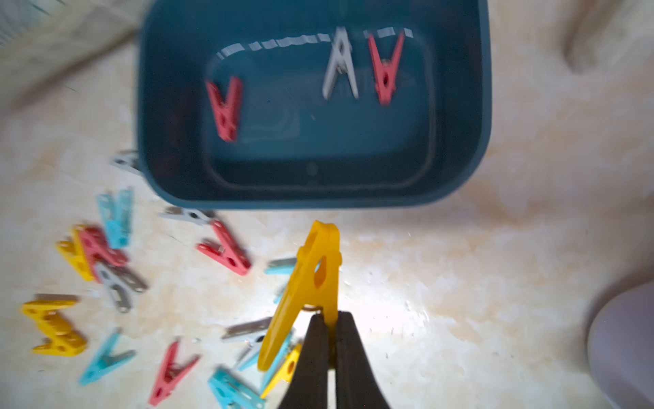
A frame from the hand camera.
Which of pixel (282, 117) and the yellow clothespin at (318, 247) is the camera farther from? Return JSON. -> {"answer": "pixel (282, 117)"}
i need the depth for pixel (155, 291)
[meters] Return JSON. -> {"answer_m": 0.236}
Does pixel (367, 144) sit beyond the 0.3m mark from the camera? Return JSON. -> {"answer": false}
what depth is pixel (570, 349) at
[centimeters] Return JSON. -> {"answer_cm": 18.6}
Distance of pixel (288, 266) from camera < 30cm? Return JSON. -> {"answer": true}
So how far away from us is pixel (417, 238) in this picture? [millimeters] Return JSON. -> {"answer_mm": 204}
